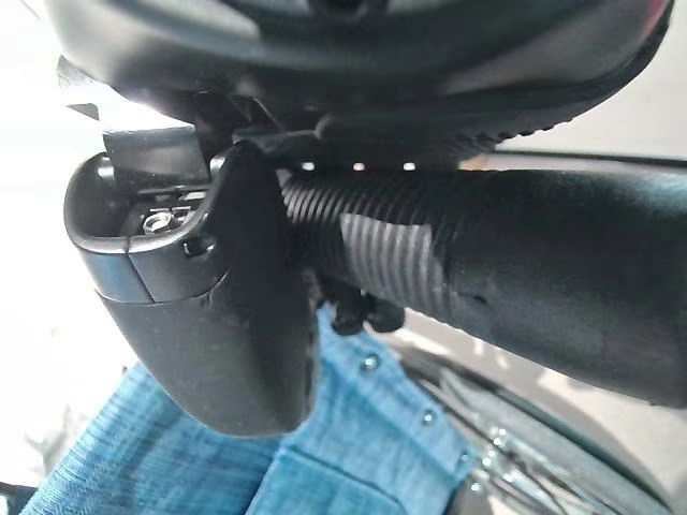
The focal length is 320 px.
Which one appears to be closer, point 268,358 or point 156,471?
point 268,358

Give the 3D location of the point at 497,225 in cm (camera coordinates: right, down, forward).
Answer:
(2.9, -0.8, 6.0)

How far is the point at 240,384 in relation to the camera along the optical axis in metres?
0.078

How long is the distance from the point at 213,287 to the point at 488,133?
59mm

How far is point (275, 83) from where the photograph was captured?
0.159 ft

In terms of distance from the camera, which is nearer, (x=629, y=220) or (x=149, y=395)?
(x=629, y=220)

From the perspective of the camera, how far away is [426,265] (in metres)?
0.067

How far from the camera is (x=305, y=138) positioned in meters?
0.074

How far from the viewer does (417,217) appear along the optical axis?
0.070 metres

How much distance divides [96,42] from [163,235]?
0.028m

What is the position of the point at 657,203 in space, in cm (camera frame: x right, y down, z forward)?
(4.9, -1.0, 5.0)

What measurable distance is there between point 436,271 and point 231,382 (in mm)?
54

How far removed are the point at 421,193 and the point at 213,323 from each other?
5.2 centimetres

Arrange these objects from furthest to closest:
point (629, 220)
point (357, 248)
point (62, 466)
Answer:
point (62, 466) > point (357, 248) > point (629, 220)

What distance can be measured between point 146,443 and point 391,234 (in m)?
0.120

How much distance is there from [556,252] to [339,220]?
0.045 meters

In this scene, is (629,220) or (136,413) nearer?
(629,220)

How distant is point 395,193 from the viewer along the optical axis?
0.075 meters

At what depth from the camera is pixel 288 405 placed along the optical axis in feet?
0.291

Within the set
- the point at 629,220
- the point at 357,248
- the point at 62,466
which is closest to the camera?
the point at 629,220

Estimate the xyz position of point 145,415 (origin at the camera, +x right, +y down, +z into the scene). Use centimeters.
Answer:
(-7.1, 5.3, 11.6)

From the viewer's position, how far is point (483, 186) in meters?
0.066

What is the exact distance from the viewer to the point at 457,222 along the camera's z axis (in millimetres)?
65
